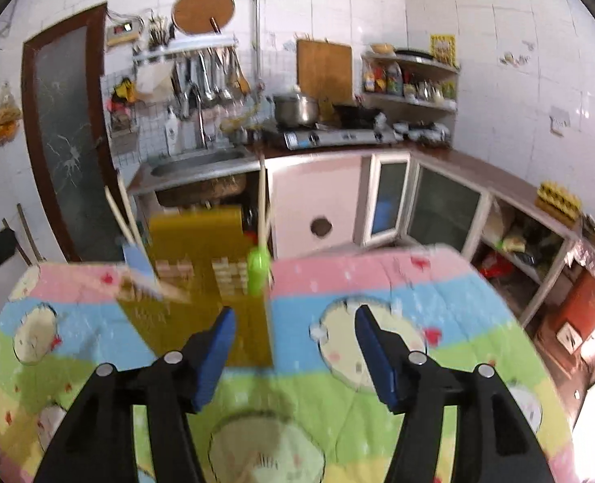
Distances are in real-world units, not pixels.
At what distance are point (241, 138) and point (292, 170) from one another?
17.65 inches

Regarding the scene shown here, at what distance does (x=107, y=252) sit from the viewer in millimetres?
1403

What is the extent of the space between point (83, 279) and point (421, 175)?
1.613m

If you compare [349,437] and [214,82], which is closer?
[349,437]

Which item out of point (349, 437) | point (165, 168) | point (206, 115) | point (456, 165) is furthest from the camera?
point (206, 115)

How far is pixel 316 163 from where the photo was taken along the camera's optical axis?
1177mm

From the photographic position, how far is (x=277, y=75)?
131.2 cm

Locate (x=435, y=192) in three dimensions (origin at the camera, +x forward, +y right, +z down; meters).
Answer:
(1.289, 0.812, -0.288)

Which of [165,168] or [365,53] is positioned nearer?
[165,168]

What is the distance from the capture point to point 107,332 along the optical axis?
27.8cm

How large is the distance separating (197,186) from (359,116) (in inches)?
37.26

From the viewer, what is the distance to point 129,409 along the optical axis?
0.054 m

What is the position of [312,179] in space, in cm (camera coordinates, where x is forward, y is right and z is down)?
(122.1, 7.7, -31.3)

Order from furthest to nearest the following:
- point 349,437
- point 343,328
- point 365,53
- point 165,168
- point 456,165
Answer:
point 365,53, point 456,165, point 165,168, point 343,328, point 349,437

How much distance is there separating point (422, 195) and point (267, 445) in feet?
5.026

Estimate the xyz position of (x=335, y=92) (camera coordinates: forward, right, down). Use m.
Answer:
(1.508, 0.268, -1.038)

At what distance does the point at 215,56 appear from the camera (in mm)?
1065

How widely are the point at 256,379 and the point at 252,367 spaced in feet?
0.049

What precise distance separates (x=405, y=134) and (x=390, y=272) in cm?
170.6

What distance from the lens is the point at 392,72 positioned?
1.429 m

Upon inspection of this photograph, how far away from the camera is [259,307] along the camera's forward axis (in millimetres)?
204

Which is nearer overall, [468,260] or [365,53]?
[468,260]

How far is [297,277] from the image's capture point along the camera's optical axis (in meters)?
0.387
